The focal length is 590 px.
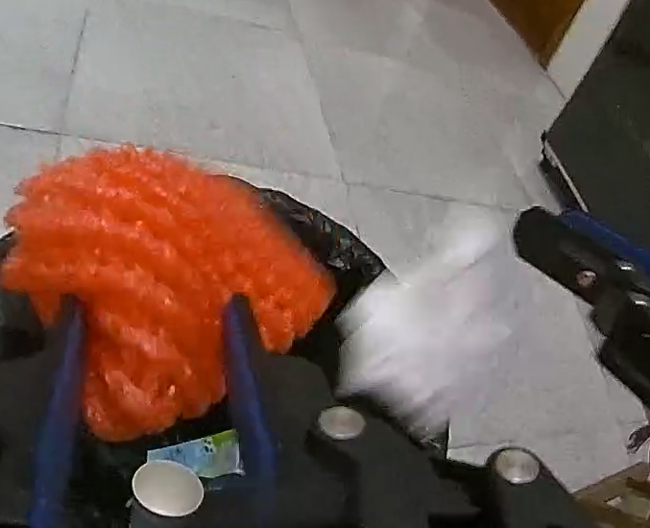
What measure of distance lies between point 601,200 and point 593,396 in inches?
17.15

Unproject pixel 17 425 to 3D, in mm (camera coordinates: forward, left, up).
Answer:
(82, 47, -28)

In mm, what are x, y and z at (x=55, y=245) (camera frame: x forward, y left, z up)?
(128, 62, 3)

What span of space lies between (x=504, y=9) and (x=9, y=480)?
95.85 inches

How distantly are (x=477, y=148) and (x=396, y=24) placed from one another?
0.528 m

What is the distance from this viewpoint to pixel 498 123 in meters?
1.466

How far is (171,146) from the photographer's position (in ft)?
3.043

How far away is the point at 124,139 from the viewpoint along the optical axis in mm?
890

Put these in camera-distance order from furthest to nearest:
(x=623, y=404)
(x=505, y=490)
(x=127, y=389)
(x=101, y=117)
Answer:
(x=623, y=404) > (x=101, y=117) > (x=127, y=389) > (x=505, y=490)

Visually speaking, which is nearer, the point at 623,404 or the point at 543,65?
the point at 623,404

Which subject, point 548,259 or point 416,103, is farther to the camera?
point 416,103

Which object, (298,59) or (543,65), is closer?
(298,59)

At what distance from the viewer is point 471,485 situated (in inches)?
3.40

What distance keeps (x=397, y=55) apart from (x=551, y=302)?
30.05 inches

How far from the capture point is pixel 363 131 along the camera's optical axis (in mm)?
1179

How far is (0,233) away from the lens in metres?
0.693

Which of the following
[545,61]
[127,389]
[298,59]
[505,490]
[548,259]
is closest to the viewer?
[505,490]

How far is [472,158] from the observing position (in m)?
1.294

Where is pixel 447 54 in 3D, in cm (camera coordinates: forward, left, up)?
(161.8, -38.0, 58.2)

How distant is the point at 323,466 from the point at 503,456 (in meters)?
0.028

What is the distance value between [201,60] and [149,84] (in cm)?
15.7

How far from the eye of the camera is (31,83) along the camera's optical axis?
88.0 centimetres

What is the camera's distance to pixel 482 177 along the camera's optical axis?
4.144ft
